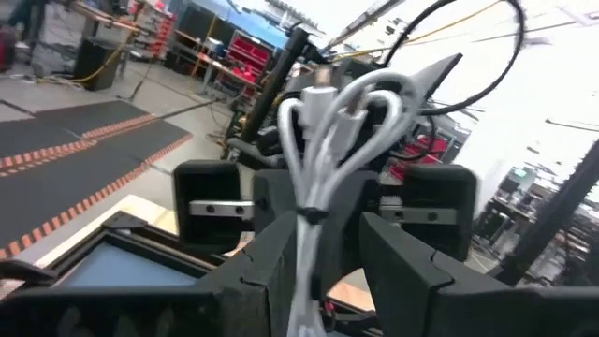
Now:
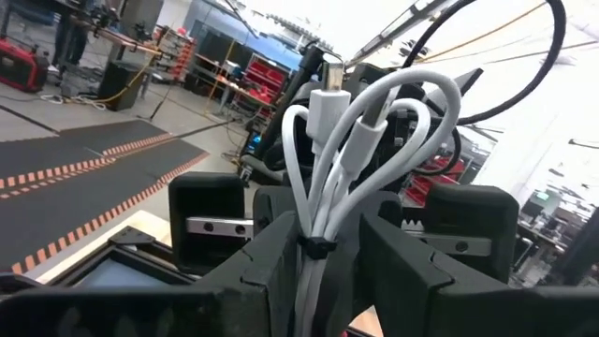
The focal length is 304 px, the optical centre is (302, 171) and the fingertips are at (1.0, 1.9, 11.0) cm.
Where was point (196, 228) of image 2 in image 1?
[199, 211]
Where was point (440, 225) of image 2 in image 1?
[415, 199]
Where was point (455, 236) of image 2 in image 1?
[427, 208]
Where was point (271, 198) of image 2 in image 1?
[269, 181]
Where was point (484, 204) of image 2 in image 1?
[450, 180]
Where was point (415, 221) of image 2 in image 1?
[393, 196]
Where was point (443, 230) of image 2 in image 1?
[417, 204]
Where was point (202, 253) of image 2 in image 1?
[205, 233]
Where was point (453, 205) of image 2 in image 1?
[425, 181]
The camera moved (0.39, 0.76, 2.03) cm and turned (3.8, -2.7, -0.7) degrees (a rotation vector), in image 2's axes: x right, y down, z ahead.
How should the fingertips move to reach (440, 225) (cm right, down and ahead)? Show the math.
Match in image 1: (415, 199)
Lens distortion: small
Without the rotation = (415, 199) rotated by (-3.8, 2.7, 0.7) degrees = (432, 222)
Disparity in x = 432 - 440 = -8 px, too small to triangulate
Depth by eye ≈ 17.6 cm
Right of the camera = (x - centre x) × depth / focal length = (440 - 302) × 17.6 / 304 = 8.0 cm
Down from the camera = (y - centre y) × depth / focal length = (225 - 171) × 17.6 / 304 = 3.1 cm
From the fingertips = (right, down, depth) - fingertips = (8.0, 3.1, 17.6) - (1.0, 1.9, 11.0) = (7.0, 1.2, 6.6) cm
Between the fingers? no
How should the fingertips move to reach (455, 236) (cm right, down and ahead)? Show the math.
Match in image 1: (427, 208)
Lens distortion: small
Without the rotation = (427, 208) rotated by (-3.8, 2.7, 0.7) degrees = (445, 231)
Disparity in x = 445 - 455 = -10 px
Pixels from centre = 445 - 302 = 143 px
Depth = (focal length × move right - pixels from centre × move ahead) / disparity = (304 × 0.39 - 143 × 2.03) / (-10) = (118.56 - 290.29) / (-10) = -171.73 / (-10) = 17.2 cm
Right of the camera = (x - centre x) × depth / focal length = (455 - 302) × 17.2 / 304 = 8.7 cm
Down from the camera = (y - centre y) × depth / focal length = (236 - 171) × 17.2 / 304 = 3.7 cm
From the fingertips = (right, down, depth) - fingertips = (8.7, 3.7, 17.2) - (1.0, 1.9, 11.0) = (7.7, 1.8, 6.2) cm
Between the fingers? no
